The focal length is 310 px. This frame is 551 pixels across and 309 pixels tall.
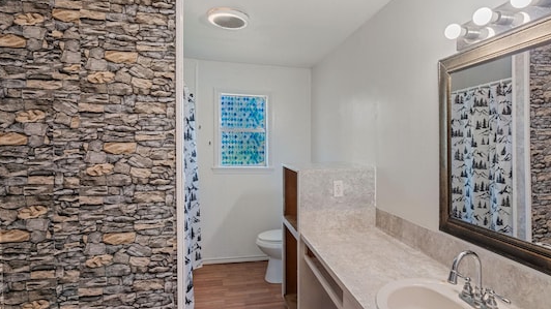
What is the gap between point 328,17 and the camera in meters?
2.26

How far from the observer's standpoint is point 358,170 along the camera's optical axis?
7.21ft

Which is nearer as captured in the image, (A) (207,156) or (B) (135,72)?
(B) (135,72)

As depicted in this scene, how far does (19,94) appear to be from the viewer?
175cm

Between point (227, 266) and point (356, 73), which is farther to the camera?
point (227, 266)

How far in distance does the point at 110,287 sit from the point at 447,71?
2214 millimetres

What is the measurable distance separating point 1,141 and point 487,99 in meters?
2.42

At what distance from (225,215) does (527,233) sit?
117 inches

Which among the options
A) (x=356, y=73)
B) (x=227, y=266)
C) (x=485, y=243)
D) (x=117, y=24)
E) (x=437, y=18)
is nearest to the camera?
(x=485, y=243)

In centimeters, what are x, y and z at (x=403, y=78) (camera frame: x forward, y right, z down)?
(185, 79, -47)

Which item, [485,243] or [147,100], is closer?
[485,243]

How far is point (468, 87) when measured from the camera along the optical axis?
137 cm

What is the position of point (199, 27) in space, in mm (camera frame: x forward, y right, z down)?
(2518, -615, -1037)

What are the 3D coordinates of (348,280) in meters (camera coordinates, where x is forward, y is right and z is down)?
(1.40, 0.33, 0.57)

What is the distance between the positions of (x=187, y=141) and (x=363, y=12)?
183cm

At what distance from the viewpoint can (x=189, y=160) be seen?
113 inches

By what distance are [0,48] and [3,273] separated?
4.02 feet

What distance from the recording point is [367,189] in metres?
2.20

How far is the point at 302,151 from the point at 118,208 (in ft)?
7.64

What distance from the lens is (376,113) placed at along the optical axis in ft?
7.17

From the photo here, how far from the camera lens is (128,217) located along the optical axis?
1.89 m

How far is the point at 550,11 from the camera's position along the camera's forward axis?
1.00 metres

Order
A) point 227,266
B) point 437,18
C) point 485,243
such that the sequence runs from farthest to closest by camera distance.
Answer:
1. point 227,266
2. point 437,18
3. point 485,243
